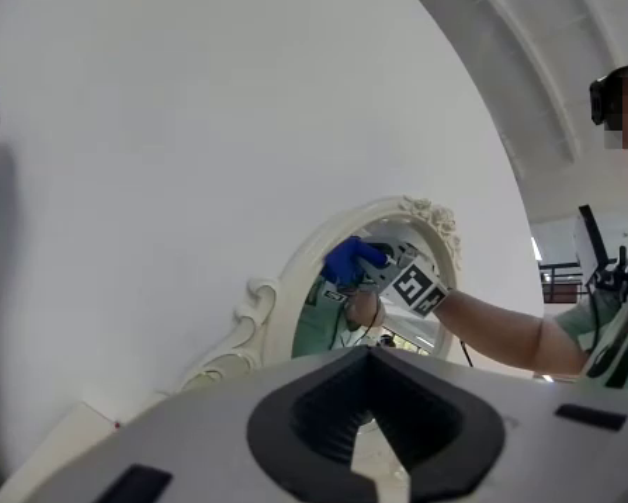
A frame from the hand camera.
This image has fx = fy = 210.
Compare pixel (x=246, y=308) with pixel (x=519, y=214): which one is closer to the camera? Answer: Going with pixel (x=246, y=308).
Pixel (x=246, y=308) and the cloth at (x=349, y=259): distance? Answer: Approximately 8.1 inches.
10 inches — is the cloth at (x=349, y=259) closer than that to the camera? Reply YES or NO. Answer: NO
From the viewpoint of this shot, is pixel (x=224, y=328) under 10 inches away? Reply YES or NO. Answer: NO
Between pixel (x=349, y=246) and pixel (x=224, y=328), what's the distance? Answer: About 10.7 inches, straight-line.
